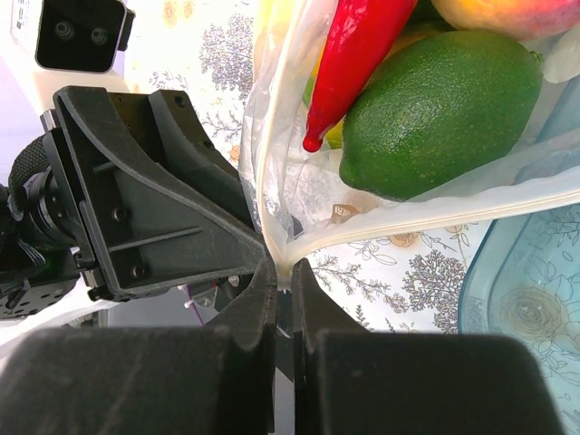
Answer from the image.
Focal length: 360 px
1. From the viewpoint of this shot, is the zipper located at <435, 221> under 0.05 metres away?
No.
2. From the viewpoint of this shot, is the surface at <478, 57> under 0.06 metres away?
No.
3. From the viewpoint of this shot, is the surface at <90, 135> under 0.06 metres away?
No.
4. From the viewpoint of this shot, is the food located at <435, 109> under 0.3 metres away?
Yes.
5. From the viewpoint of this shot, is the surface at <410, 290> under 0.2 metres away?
No.
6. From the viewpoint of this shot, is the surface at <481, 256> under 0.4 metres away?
Yes.
